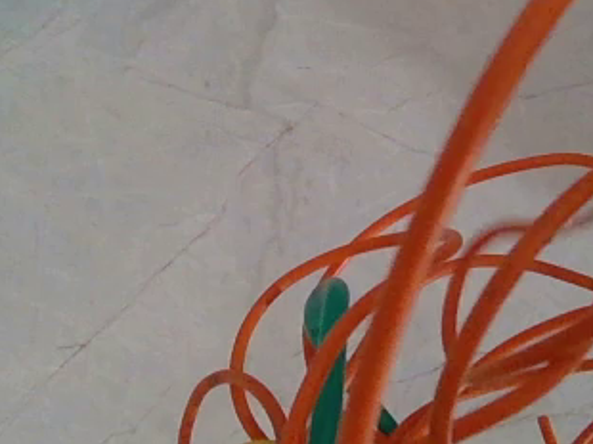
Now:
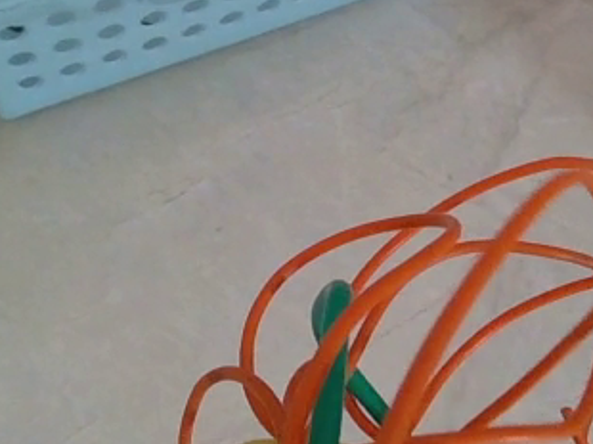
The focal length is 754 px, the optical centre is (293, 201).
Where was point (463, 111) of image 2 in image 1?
[212, 7]
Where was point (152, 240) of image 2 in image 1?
out of view
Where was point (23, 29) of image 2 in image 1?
out of view
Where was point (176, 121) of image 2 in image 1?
out of view
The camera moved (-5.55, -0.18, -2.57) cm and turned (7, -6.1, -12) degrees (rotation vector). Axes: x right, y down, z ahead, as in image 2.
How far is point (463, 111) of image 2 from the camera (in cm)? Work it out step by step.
In image 1: (212, 7)
Lens distortion: small
Corrected for the turn = (212, 7) rotated by (-7, 6.1, 12) degrees = (325, 99)
Parallax in x = 325 − 463 = -138 px
Pixels from centre = 325 − 293 = 32 px
Depth = (focal length × move right − pixels from centre × move ahead) ÷ parallax = (754 × (-5.55) − 32 × (-2.57)) ÷ (-138) = (-4184.7 − (-82.24)) ÷ (-138) = -4102.46 ÷ (-138) = 29.7 cm
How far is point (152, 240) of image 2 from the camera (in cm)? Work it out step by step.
In image 1: out of view, so can't triangulate
Depth ≈ 26.0 cm
